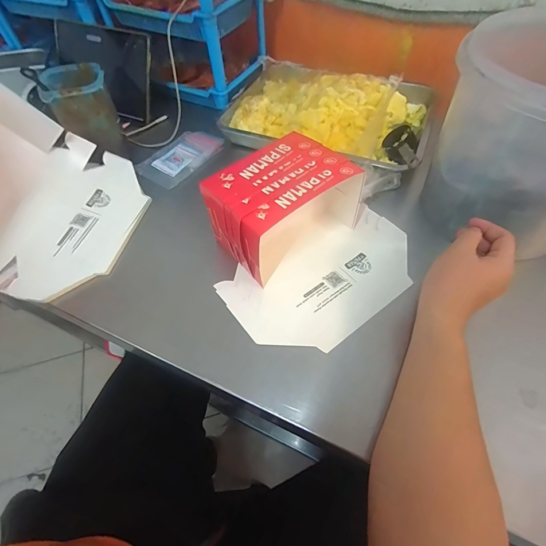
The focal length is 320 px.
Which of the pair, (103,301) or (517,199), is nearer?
(517,199)

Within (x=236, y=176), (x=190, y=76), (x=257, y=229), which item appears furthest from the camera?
(x=190, y=76)

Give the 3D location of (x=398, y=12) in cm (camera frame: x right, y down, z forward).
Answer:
(24.4, -50.4, 62.2)

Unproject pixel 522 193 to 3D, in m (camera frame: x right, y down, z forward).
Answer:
(0.295, -0.094, 0.379)

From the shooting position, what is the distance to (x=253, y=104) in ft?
2.092

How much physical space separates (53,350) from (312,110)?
127.8 centimetres

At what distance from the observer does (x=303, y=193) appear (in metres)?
0.395

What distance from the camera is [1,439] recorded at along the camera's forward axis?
109.1 cm

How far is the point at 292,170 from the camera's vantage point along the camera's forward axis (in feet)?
1.400

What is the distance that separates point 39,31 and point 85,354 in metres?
1.079

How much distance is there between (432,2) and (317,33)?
0.229 metres

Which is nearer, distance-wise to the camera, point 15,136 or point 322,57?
point 15,136

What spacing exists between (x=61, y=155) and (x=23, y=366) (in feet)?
3.500

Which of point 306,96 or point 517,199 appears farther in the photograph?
point 306,96

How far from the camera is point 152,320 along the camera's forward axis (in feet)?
2.032

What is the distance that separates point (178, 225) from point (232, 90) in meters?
0.320

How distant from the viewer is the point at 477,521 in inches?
9.21

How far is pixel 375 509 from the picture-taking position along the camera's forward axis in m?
0.282

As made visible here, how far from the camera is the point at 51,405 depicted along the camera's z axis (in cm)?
115.4

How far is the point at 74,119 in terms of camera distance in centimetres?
52.6

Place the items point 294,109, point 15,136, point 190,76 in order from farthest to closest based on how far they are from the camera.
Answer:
point 190,76 > point 294,109 > point 15,136

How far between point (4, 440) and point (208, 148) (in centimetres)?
121.7

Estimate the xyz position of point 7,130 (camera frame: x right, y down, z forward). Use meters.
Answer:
(-0.408, -0.219, 0.494)
